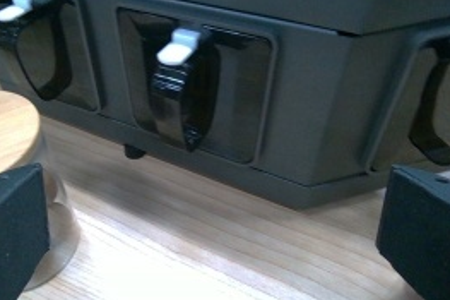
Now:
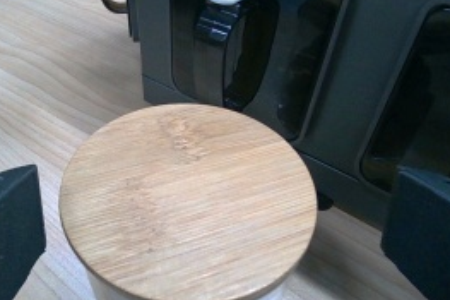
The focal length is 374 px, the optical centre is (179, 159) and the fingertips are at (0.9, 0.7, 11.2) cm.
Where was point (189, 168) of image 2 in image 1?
out of view
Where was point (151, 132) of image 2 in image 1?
out of view
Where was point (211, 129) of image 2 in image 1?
out of view
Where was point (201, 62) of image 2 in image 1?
[7, 63]
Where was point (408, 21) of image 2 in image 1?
[110, 20]
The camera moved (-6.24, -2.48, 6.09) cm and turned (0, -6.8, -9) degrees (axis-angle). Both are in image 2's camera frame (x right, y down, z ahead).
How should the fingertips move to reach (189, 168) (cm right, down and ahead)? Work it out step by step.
In image 1: out of view, so can't triangulate
Depth ~ 8.5 cm
Right of the camera = (x - centre x) * depth / focal length = (189 - 179) * 8.5 / 374 = 0.2 cm
Down from the camera = (y - centre y) * depth / focal length = (168 - 159) * 8.5 / 374 = 0.2 cm
Offset = (right, down, depth) - fingertips = (0.2, 0.2, 8.5) - (0.9, 0.7, 11.2) = (-0.7, -0.5, -2.7) cm
Is that point where the fingertips would close? maybe
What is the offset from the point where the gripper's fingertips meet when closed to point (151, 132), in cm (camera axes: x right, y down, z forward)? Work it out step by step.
In image 1: out of view, so can't triangulate
Depth ~ 9.3 cm
Right of the camera = (x - centre x) * depth / focal length = (151 - 179) * 9.3 / 374 = -0.7 cm
Down from the camera = (y - centre y) * depth / focal length = (132 - 159) * 9.3 / 374 = -0.7 cm
Offset = (right, down, depth) - fingertips = (-0.7, -0.7, 9.3) - (0.9, 0.7, 11.2) = (-1.6, -1.4, -1.9) cm
Is that point where the fingertips would close? no
